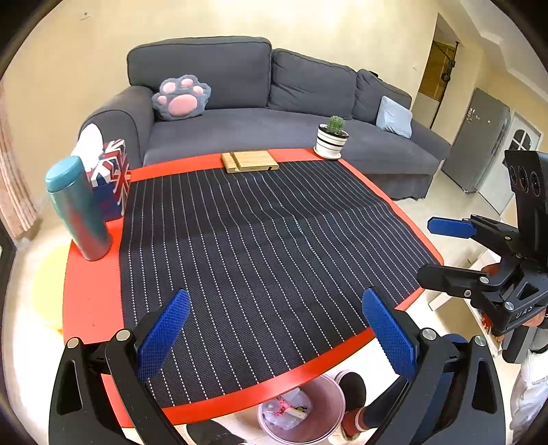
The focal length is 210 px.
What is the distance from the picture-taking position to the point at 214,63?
0.774m

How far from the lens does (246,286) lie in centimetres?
27.7

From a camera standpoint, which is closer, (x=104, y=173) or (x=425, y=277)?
(x=425, y=277)

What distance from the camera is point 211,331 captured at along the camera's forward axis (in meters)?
0.225

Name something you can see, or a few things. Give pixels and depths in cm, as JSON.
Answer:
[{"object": "dark mat", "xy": [259, 260], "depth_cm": 31.0}, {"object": "Union Jack tissue box", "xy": [113, 177], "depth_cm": 27.2}, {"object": "paw-shaped cushion", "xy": [182, 97], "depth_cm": 74.3}, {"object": "striped white pot", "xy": [331, 138], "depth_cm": 55.2}]

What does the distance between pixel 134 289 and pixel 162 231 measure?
0.111 meters

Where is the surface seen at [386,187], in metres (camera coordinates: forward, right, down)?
(1.253, 0.741, -0.300)

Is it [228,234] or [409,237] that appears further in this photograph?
[409,237]

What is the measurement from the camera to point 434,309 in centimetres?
80.9

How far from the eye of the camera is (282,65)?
949 mm

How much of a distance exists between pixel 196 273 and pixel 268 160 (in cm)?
34.4

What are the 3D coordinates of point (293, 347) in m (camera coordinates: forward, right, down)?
(0.227, 0.021, 0.140)

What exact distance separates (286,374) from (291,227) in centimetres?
23.6

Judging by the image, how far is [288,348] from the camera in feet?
0.737

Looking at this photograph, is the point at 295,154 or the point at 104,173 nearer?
the point at 104,173

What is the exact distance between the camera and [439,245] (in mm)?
1212

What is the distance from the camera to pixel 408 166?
117.7cm

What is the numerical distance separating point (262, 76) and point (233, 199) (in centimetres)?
99.8
